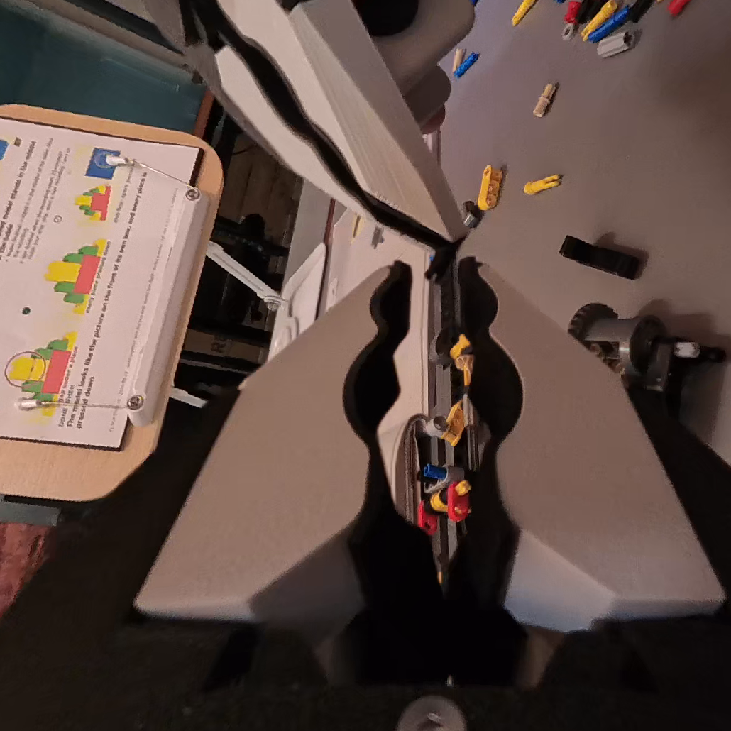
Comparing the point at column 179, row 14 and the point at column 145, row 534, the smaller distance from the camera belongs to the point at column 145, row 534.
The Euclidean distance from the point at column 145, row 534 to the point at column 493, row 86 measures 335 millimetres.
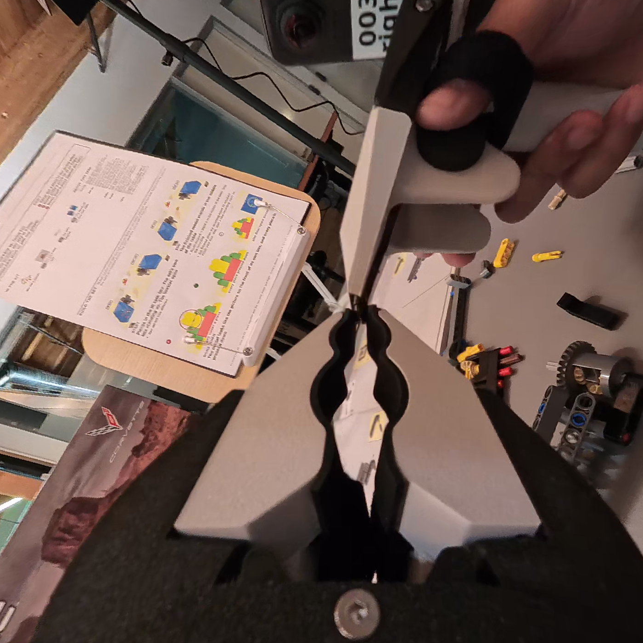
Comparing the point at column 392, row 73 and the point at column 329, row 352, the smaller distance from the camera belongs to the point at column 329, row 352.
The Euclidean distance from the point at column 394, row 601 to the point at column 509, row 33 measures 180 millimetres.
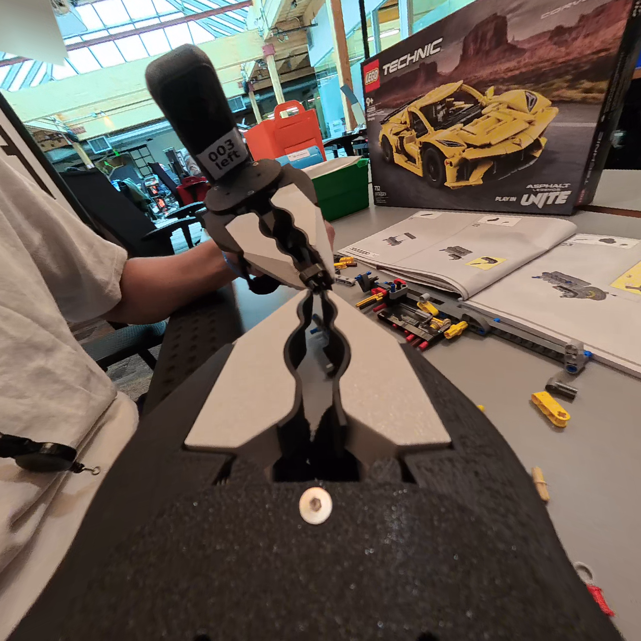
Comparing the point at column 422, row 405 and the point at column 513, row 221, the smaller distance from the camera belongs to the point at column 422, row 405.
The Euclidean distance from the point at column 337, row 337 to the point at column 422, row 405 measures 39 millimetres.
